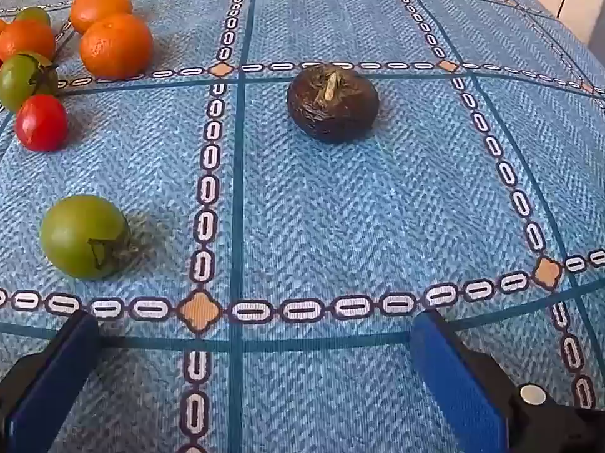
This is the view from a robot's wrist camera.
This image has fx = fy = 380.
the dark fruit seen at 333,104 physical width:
37 millimeters.
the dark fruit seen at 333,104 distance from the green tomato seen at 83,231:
102 millimeters.
